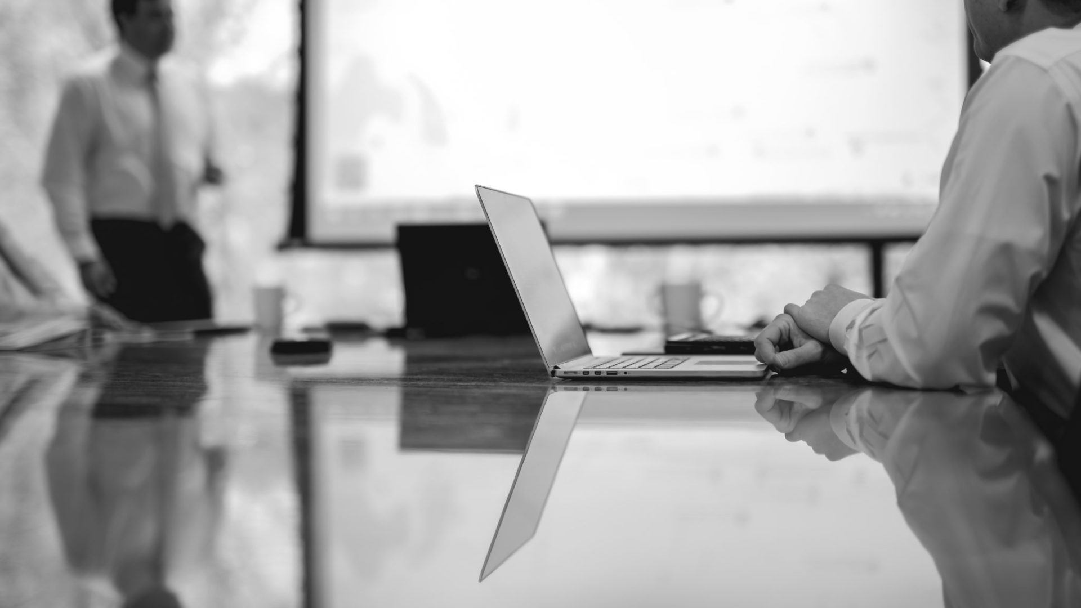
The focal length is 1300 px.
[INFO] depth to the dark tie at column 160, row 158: 3.8 m.
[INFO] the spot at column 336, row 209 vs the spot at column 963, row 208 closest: The spot at column 963, row 208.
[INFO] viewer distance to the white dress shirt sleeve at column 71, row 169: 3.7 m.
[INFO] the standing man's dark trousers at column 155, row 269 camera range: 3.7 m.
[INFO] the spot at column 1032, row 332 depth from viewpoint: 1.9 m.
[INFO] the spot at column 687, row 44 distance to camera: 3.7 m.
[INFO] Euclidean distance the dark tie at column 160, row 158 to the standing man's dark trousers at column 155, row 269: 0.3 m.
